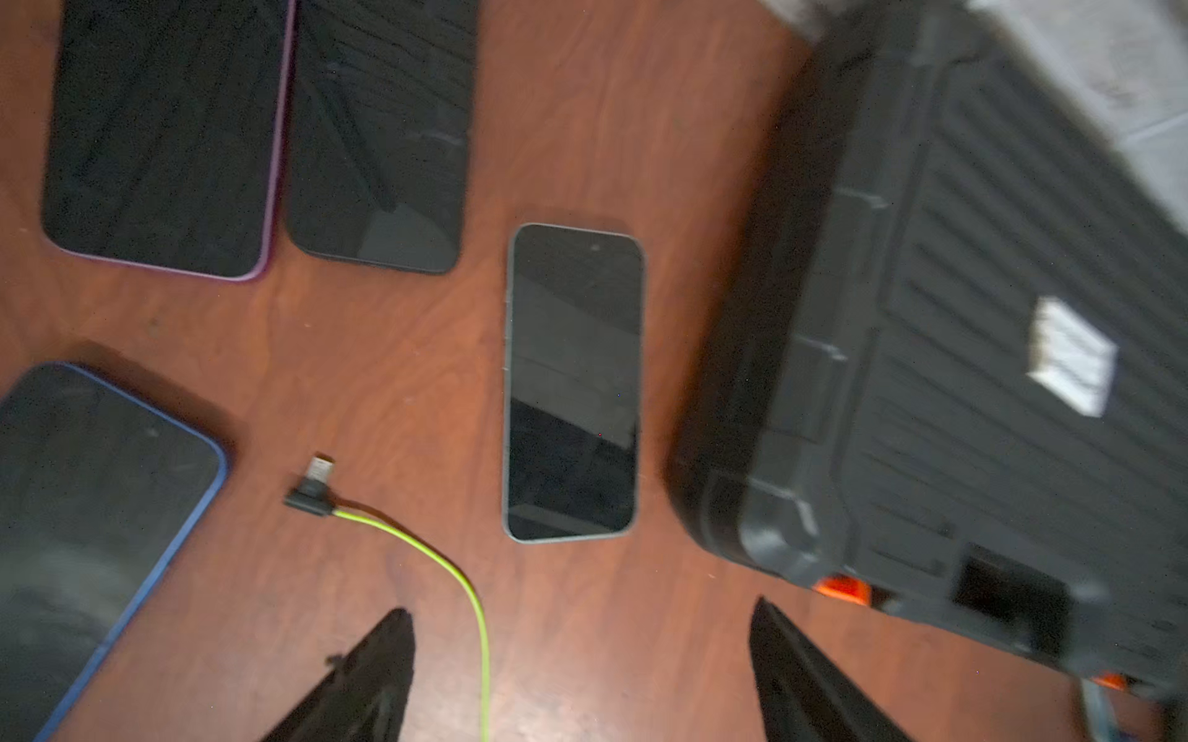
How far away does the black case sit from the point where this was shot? 203 mm.
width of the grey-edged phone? 74 mm.
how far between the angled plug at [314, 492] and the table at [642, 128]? 242 mm.
